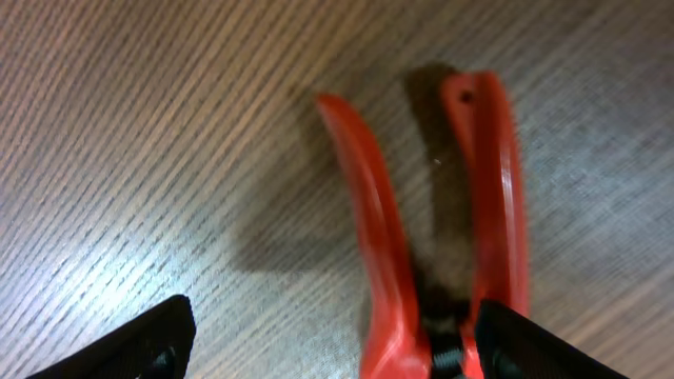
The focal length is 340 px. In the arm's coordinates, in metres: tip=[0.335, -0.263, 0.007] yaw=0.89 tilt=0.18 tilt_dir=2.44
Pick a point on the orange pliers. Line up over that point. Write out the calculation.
Orange pliers: at (396, 356)
Spot straight below the gripper: (333, 280)
Gap right in the picture ≈ 0.018 m
Gap up in the picture ≈ -0.015 m
Picture right, in the arm's axes = (cos(yaw), sin(yaw)) = (cos(0.89), sin(0.89)) = (0.629, 0.777)
Picture up, in the arm's axes = (-sin(yaw), cos(yaw)) = (-0.777, 0.629)
Move = gap right × picture right + gap up × picture up = 0.018 × (0.629, 0.777) + (-0.015) × (-0.777, 0.629) = (0.023, 0.005) m
Goal = tip + move = (0.335, -0.263) + (0.023, 0.005) = (0.358, -0.258) m
Length of the move = √(0.023² + 0.005²) = 0.024 m
Lined up before moving (within 0.02 m)? 0.024 ≥ 0.02, so no
